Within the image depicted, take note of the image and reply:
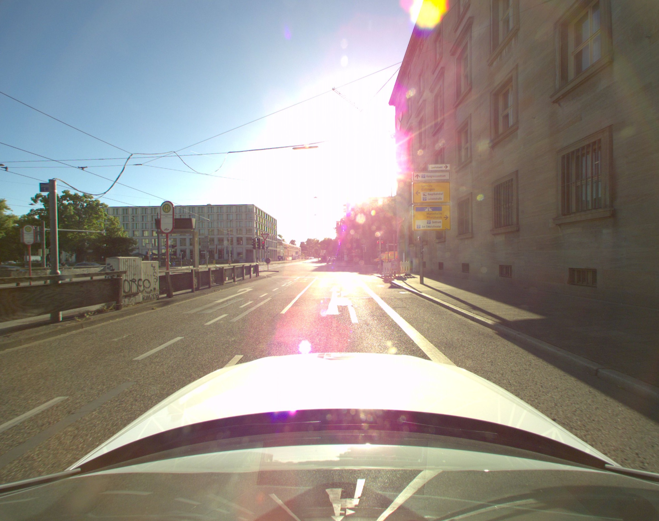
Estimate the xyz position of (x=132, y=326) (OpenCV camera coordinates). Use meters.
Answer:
(-4.46, 1.48, 5.46)

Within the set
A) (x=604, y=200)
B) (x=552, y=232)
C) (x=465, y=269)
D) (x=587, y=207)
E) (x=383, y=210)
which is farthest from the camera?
(x=383, y=210)

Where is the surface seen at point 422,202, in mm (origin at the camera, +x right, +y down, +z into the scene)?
(4726, -3015, 13247)

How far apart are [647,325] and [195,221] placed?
14.2 metres

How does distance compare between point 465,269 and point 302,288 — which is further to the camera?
point 465,269

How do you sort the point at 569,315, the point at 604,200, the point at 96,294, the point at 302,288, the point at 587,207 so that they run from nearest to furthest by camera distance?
the point at 569,315
the point at 96,294
the point at 604,200
the point at 587,207
the point at 302,288

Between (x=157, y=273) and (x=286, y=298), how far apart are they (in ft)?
14.8

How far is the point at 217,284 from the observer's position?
12.8m

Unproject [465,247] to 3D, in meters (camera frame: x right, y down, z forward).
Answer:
(7.55, -0.65, 14.18)

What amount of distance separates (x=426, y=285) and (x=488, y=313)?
6.42 m

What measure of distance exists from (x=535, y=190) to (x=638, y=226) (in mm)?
3562

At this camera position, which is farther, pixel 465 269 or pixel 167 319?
pixel 465 269

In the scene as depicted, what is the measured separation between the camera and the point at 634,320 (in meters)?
4.92

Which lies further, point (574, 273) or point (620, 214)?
point (574, 273)

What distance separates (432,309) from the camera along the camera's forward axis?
7310 millimetres

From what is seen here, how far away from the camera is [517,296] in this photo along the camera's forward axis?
809cm

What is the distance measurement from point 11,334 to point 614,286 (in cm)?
1350

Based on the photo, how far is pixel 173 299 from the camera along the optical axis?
28.0ft

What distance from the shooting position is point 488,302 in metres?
7.46

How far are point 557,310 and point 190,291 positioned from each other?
1255 cm

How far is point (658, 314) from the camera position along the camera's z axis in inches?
206

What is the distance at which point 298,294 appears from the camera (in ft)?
33.2

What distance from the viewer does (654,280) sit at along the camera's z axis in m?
5.76
